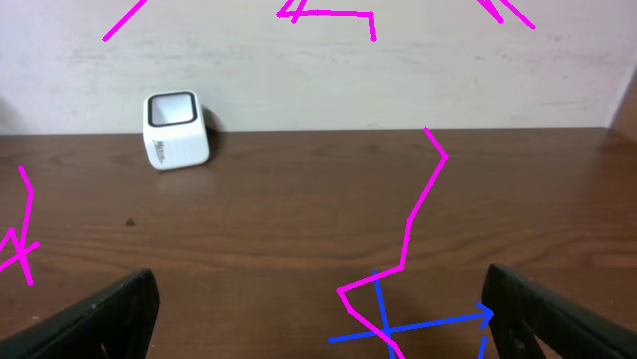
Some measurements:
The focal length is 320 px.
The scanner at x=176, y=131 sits seventeen inches from the gripper's fingertips.
